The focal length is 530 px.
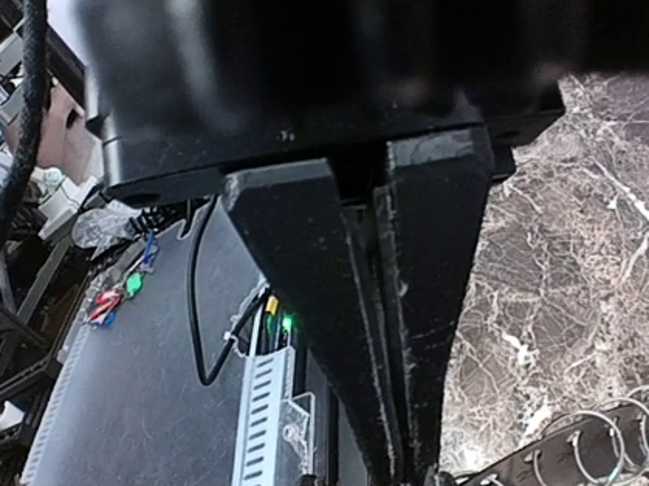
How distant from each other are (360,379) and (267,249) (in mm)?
30

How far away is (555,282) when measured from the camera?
29.8 cm

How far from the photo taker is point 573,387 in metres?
0.246

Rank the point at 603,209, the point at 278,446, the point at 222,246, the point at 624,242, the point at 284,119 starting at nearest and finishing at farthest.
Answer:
the point at 284,119 → the point at 624,242 → the point at 603,209 → the point at 278,446 → the point at 222,246

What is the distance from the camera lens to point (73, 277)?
3419 millimetres

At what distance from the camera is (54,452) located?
51.9cm

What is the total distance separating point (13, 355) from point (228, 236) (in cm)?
320.1

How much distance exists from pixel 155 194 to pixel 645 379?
0.779 feet

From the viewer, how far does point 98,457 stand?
46.0 cm

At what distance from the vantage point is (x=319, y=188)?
8.9cm

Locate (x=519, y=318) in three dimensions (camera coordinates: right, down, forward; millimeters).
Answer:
(115, 45, 298)

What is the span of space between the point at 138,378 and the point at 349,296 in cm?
48.5

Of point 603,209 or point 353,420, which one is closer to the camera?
point 353,420

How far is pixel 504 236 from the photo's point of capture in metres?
0.352

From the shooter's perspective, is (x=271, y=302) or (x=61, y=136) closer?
(x=271, y=302)

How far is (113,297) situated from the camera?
693 mm

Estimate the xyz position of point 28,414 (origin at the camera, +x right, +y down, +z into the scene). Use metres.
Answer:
(-0.412, 0.236, 0.634)

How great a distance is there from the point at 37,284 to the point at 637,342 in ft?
12.813

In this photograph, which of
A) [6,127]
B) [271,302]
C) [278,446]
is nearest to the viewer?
[278,446]

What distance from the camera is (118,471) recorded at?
1.400 feet

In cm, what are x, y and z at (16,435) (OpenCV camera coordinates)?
(-39.0, 24.1, 56.4)

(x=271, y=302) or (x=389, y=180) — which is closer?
(x=389, y=180)

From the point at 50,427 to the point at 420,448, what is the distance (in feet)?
2.016
